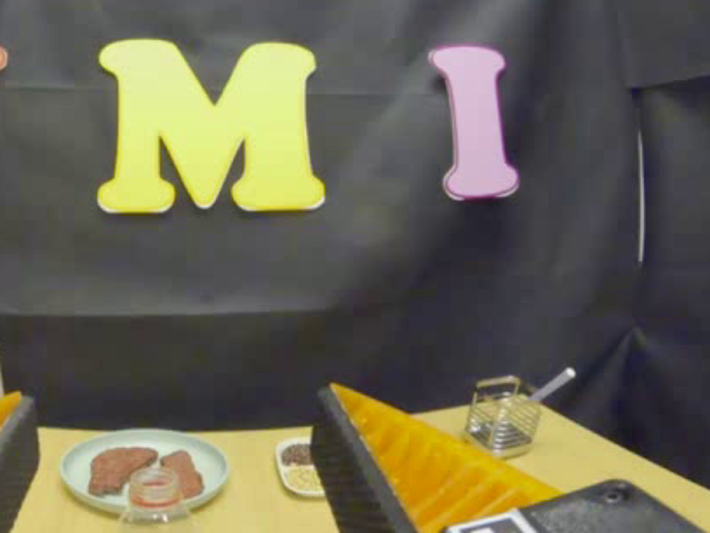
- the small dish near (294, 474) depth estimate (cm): 65.0
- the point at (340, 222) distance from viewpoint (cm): 87.4
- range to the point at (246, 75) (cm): 79.7
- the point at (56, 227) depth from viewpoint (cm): 70.8
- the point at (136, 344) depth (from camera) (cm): 76.9
